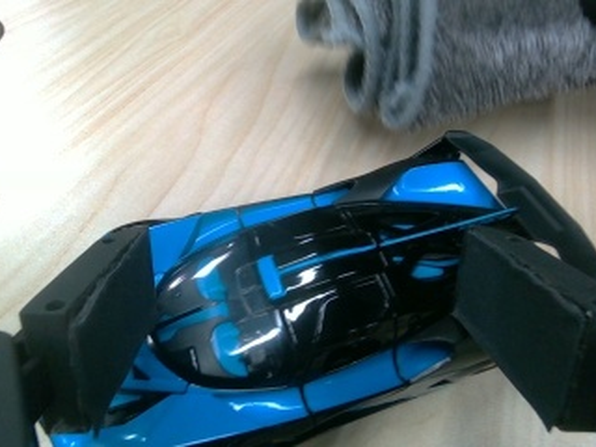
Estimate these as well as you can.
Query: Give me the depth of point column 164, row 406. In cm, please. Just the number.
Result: 8.0
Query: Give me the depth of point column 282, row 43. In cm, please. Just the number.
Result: 22.2
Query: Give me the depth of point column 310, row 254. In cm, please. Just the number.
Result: 10.7
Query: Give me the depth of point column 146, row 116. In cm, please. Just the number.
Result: 17.6
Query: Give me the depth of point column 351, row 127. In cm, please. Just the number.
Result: 18.7
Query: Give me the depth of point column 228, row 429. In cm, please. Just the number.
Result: 9.0
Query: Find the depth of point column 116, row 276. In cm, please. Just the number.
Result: 7.2
